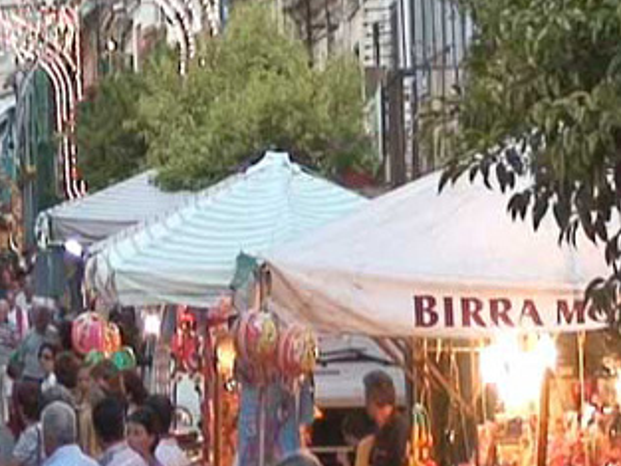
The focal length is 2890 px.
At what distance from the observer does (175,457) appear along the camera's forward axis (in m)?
17.6

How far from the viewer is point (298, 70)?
40.9 metres

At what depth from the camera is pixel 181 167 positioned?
3891 cm

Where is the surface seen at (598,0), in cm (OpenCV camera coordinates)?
(84, -68, 848)

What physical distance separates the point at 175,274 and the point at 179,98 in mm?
22476

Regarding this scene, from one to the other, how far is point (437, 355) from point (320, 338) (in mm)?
4419

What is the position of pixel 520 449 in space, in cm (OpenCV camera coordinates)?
(118, 121, 1620)

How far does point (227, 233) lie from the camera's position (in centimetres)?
2015

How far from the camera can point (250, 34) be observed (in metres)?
42.2

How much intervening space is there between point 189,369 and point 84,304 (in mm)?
19184

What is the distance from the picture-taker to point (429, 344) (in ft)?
56.4

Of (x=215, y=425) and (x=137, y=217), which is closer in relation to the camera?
(x=215, y=425)

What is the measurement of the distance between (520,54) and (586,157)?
624 millimetres

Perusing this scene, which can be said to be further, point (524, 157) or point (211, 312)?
point (211, 312)

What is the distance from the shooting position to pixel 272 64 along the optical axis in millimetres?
41721

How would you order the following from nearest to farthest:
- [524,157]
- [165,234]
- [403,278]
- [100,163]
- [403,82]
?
[524,157] → [403,278] → [165,234] → [403,82] → [100,163]

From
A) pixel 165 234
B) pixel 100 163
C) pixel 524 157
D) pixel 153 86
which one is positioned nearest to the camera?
pixel 524 157

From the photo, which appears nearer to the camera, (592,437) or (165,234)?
(592,437)

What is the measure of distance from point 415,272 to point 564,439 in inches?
121

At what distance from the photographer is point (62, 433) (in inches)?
604

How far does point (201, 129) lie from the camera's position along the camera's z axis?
39.8 m

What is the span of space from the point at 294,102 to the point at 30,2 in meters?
10.9

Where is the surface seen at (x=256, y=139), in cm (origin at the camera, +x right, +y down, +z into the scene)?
(-72, -125, 3892)
